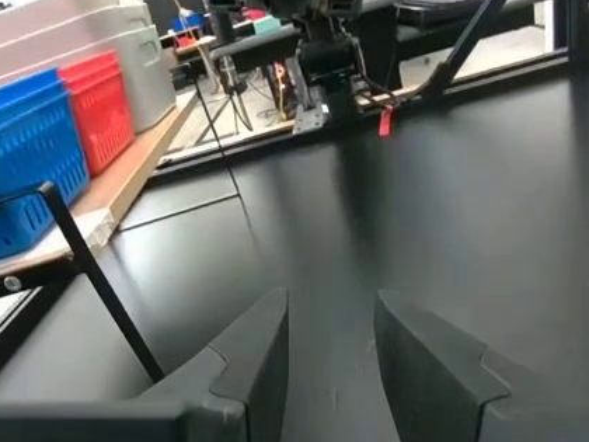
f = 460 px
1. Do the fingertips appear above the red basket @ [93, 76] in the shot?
no
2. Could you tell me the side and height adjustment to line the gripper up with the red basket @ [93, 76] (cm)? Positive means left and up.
[17.0, 4.7]
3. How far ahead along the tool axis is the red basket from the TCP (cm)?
28.5
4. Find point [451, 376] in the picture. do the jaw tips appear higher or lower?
higher
